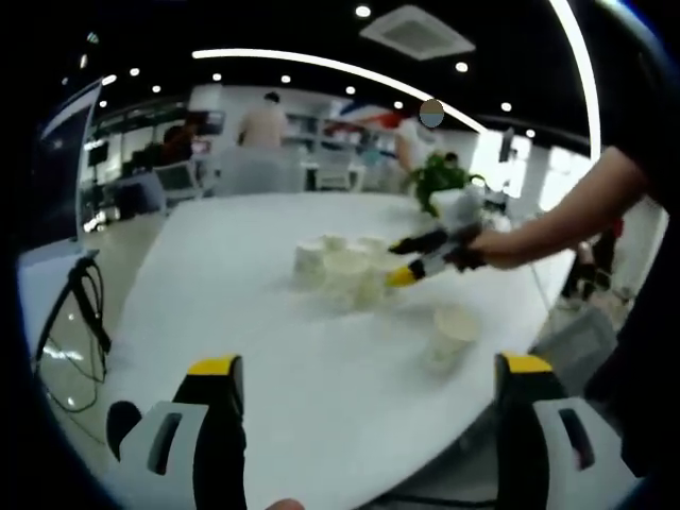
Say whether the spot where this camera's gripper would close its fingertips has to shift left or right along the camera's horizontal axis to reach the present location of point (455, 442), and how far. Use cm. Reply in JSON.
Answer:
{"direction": "right", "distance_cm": 10.9}

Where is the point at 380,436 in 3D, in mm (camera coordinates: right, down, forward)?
(19, 190, 192)

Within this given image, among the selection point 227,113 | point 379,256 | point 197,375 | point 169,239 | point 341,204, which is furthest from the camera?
point 227,113

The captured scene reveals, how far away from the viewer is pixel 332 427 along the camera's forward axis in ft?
0.64

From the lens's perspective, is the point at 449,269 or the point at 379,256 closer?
the point at 379,256

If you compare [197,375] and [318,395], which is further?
[318,395]

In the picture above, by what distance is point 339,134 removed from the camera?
4.78 metres

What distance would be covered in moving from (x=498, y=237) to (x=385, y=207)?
85.7cm

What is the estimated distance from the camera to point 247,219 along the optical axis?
2.297 ft

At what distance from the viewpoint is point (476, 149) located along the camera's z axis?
15.673ft

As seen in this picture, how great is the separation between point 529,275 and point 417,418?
712 millimetres

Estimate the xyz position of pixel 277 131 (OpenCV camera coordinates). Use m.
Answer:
(-0.910, -1.375, 1.991)

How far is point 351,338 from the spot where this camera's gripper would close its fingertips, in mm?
211

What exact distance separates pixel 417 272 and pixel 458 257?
69 millimetres

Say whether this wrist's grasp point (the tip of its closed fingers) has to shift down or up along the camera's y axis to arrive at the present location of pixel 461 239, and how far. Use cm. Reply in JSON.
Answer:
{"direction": "up", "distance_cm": 8.4}

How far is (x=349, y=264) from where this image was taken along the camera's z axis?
36.2 cm

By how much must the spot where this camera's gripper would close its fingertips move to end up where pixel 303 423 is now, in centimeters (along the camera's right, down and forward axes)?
(-6.3, 12.5, 6.8)

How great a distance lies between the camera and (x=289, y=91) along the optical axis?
3.81 metres

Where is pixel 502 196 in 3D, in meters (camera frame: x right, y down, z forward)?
(1.473, -0.693, 2.020)

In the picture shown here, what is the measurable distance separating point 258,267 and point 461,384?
1.447 ft

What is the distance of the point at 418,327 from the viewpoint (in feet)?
1.20

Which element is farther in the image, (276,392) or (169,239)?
(169,239)

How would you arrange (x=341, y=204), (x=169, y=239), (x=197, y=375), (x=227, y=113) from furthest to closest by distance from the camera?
(x=227, y=113)
(x=341, y=204)
(x=169, y=239)
(x=197, y=375)

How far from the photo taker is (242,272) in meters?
0.42

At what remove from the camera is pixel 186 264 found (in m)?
0.40

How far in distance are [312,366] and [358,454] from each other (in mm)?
131

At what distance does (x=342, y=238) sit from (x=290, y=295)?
0.15 meters
